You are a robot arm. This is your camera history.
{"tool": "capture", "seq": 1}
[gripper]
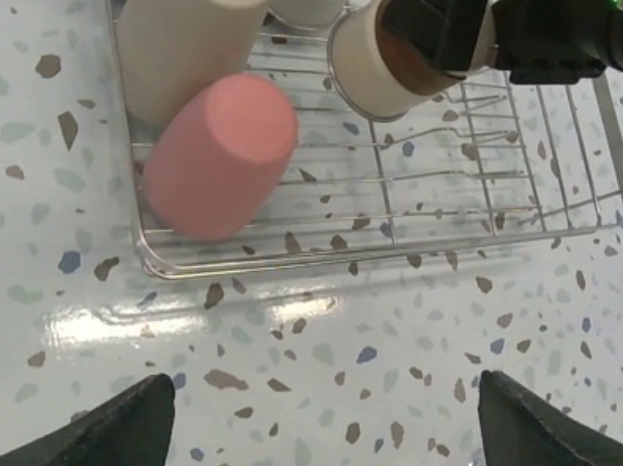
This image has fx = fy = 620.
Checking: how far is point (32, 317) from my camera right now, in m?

0.388

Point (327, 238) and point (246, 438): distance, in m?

0.165

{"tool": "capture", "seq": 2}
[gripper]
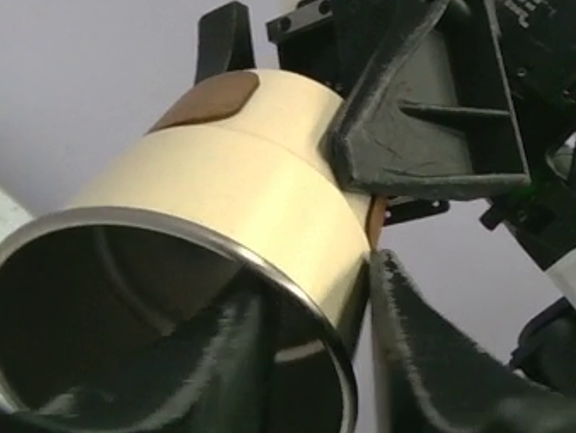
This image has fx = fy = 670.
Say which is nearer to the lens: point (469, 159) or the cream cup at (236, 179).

cream cup at (236, 179)

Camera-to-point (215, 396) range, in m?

0.082

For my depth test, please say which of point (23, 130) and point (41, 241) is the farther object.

point (23, 130)

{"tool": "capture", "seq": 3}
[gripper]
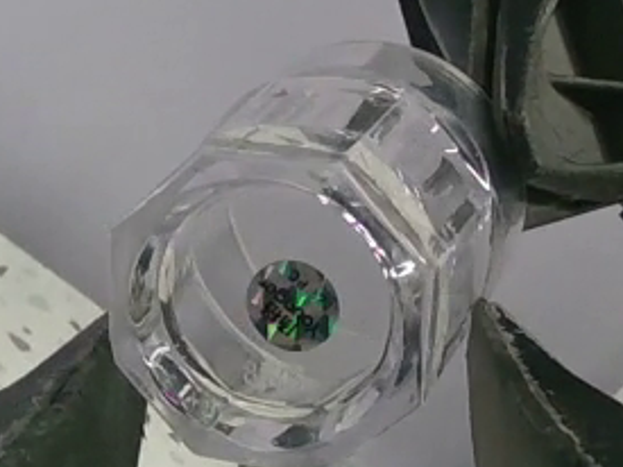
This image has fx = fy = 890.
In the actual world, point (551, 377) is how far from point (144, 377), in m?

0.057

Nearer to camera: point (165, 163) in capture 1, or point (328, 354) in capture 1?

point (165, 163) in capture 1

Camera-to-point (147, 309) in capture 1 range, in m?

0.418

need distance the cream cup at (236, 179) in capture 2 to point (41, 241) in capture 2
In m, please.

0.051

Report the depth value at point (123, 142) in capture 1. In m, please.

0.407

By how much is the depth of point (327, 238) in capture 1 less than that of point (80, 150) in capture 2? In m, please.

0.340

